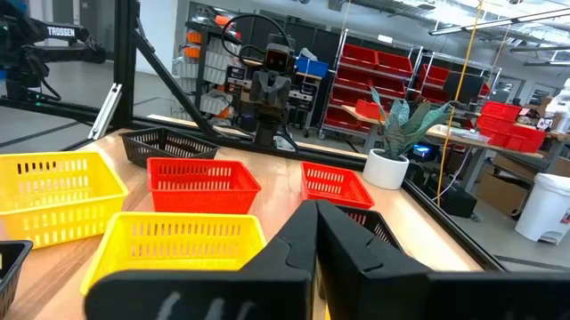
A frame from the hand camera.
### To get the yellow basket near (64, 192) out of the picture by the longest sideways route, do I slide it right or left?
Right.

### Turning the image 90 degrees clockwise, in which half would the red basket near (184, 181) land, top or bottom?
Top.

